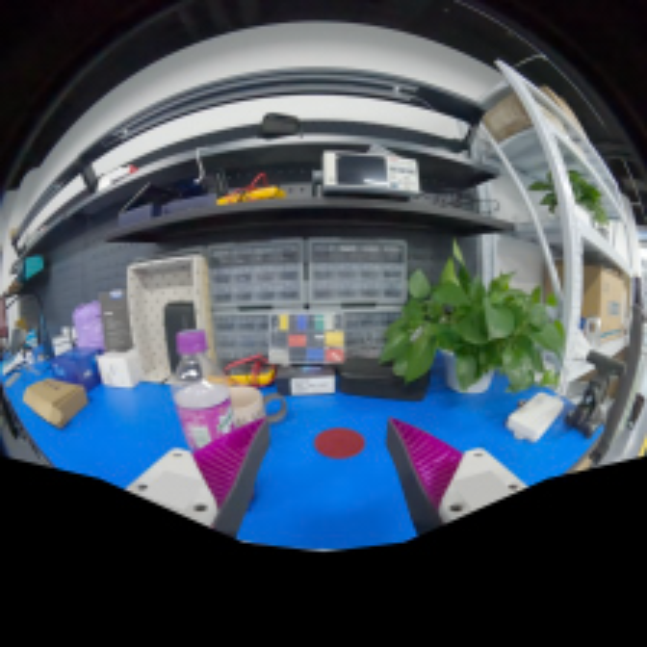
Question: At which pixel can you see the blue tabletop, and how far away, in cm? (Use absent if it's out of view.)
Answer: (333,498), 27.9 cm

Question: how far away is the spot at (140,284) from the camera in this shot
Answer: 60.2 cm

Question: Q: distance between the spot at (189,206) and the pink label at (200,423)? (Use absent if it's out of view.)
Answer: 61.4 cm

